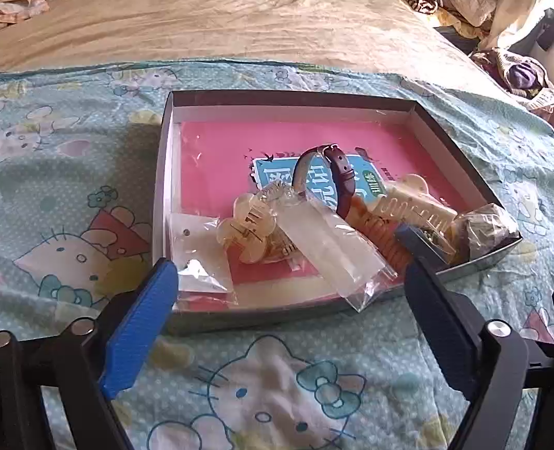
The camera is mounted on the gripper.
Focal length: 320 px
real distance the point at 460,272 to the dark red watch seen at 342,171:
5.1 inches
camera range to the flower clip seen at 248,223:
8.0 inches
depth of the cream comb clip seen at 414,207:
9.2 inches
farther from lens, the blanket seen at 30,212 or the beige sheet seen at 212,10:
the beige sheet
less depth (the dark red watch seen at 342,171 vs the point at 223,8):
the dark red watch seen at 342,171
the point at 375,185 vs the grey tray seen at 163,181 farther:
the point at 375,185
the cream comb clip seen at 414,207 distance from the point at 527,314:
6.6 inches
